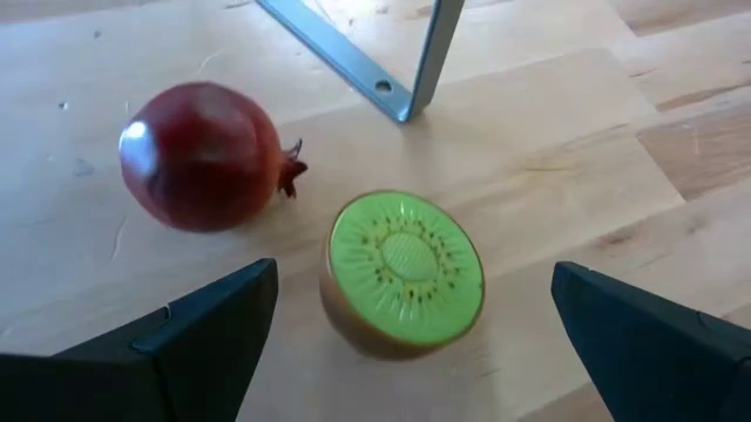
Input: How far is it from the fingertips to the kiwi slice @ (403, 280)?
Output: I estimate 0.008 m.
